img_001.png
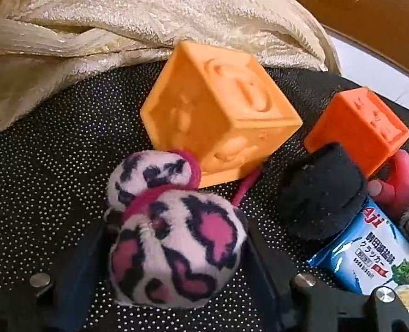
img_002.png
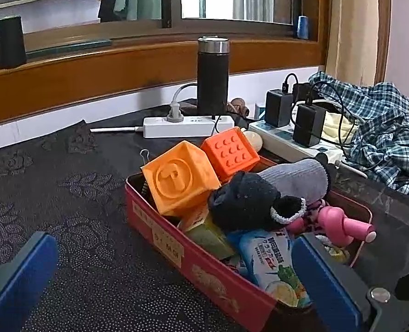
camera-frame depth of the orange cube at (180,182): 0.260 m
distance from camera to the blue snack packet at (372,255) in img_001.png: 0.132 m
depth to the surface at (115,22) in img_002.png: 0.691 m
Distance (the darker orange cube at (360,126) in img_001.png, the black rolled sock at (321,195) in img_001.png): 0.063 m
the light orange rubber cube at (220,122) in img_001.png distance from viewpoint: 0.112 m
